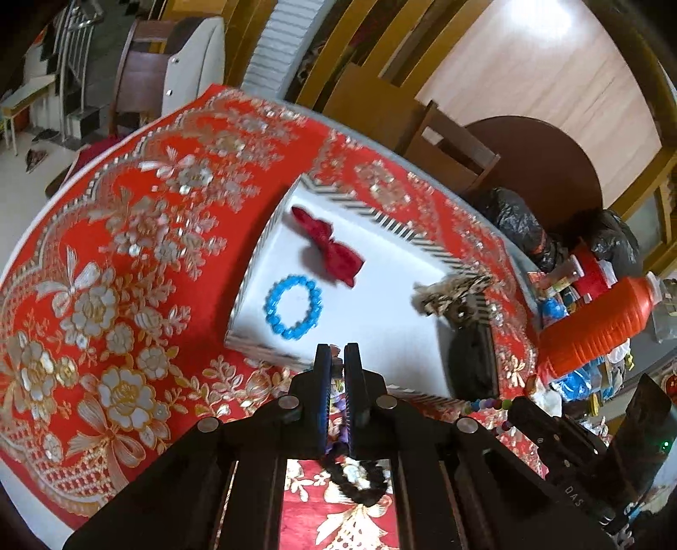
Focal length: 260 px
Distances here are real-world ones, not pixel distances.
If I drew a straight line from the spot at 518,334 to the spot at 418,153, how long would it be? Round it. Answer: 0.76 m
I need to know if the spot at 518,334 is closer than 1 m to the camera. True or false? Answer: true
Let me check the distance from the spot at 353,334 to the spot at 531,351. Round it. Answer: 0.44 m
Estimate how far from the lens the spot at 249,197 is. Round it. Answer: 0.30 m
